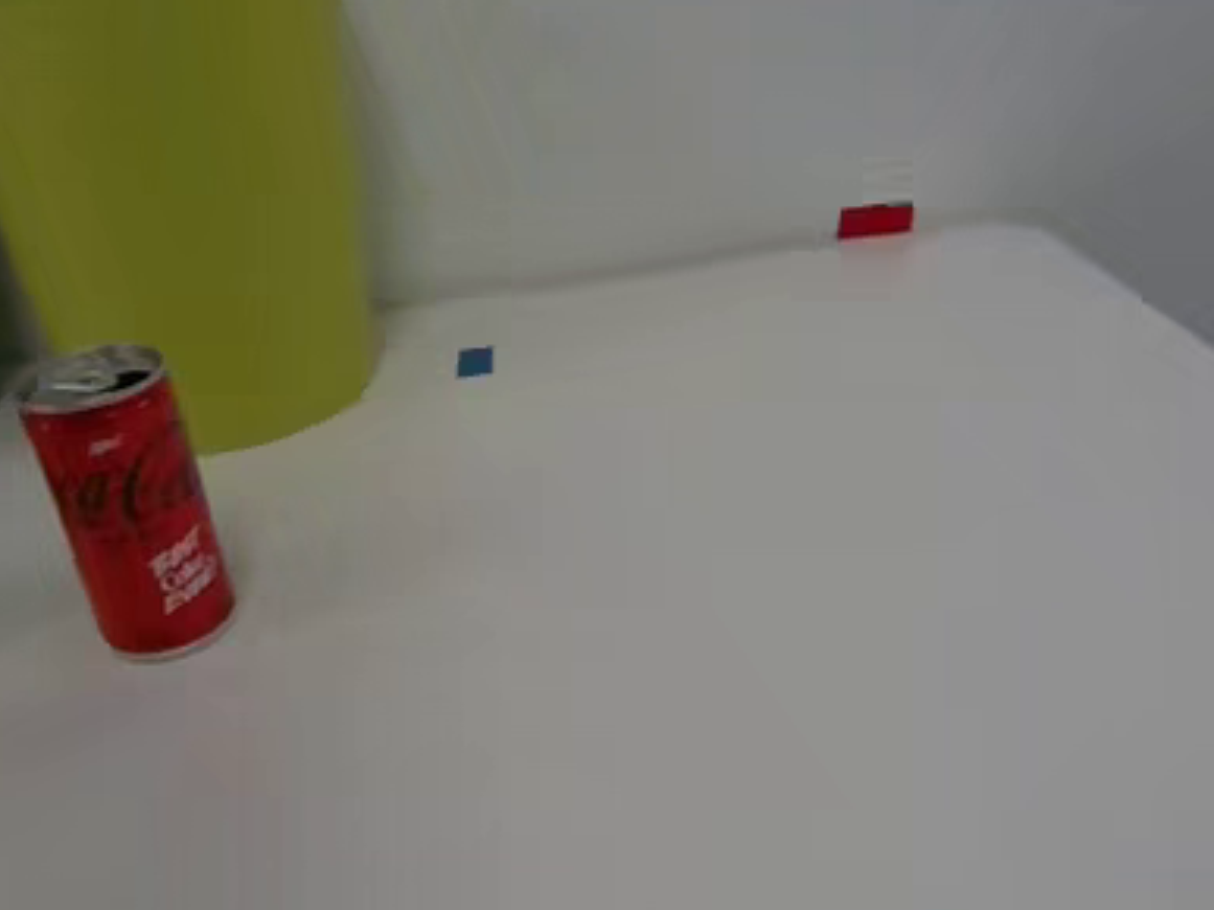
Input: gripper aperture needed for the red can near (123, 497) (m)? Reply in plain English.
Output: The width of the red can near (123, 497) is 0.050 m.
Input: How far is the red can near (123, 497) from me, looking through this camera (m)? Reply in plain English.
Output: The depth of the red can near (123, 497) is 0.417 m.
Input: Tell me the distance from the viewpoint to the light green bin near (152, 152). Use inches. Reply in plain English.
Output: The light green bin near (152, 152) has a depth from the camera of 20.2 in.
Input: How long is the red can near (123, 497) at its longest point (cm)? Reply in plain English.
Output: Lengthwise, the red can near (123, 497) comes in at around 11.3 cm.
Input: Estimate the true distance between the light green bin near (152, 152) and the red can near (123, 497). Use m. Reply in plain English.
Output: As the crow flies, the light green bin near (152, 152) to the red can near (123, 497) is 0.183 m.
